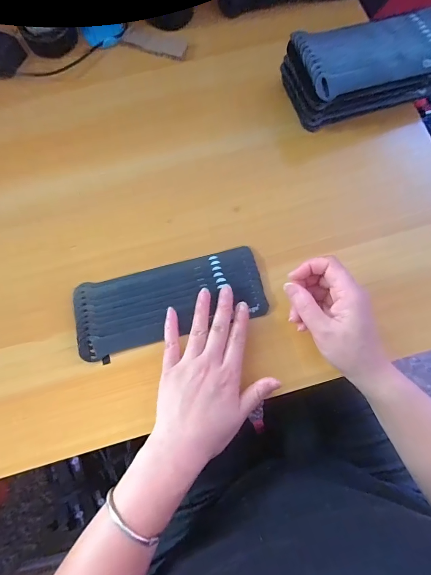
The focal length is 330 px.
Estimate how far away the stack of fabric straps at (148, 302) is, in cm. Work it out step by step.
Endpoints: (75, 327), (262, 283)
True span ~ 20.9 cm
Apparent span = sqrt((262 - 75)**2 + (327 - 283)**2) = 192 px
Depth = focal length * true span / apparent span = 330 * 20.9 / 192 = 35.9 cm
